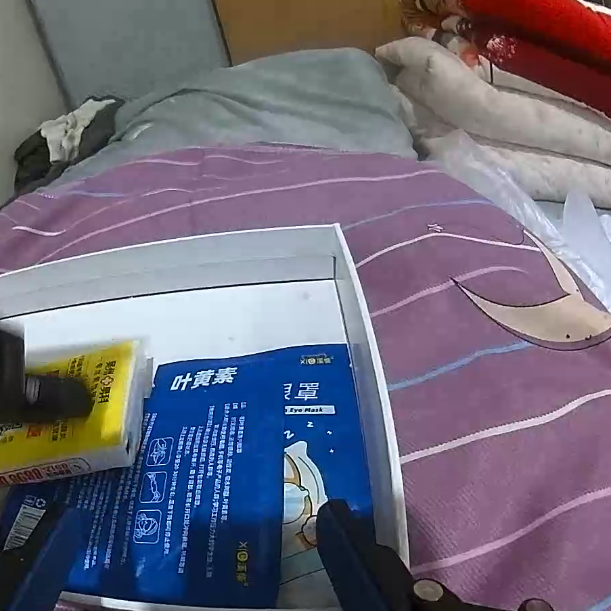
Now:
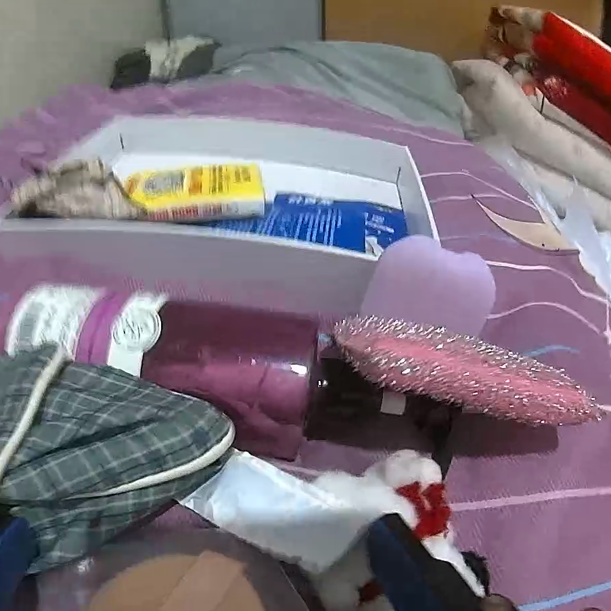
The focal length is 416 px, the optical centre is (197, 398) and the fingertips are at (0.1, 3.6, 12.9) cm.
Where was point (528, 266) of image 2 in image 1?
[554, 411]
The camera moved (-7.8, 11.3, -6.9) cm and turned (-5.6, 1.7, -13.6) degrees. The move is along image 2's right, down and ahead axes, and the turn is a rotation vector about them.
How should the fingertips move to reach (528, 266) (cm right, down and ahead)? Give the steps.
In image 1: (554, 411)
Lens distortion: too large to triangulate
Estimated depth: about 20.0 cm
Right of the camera: about 21.9 cm
Down from the camera: about -8.7 cm
Offset = (right, down, depth) - fingertips = (21.9, -8.7, 20.0) - (0.1, 3.6, 12.9) = (21.8, -12.3, 7.1) cm
Between the fingers? no
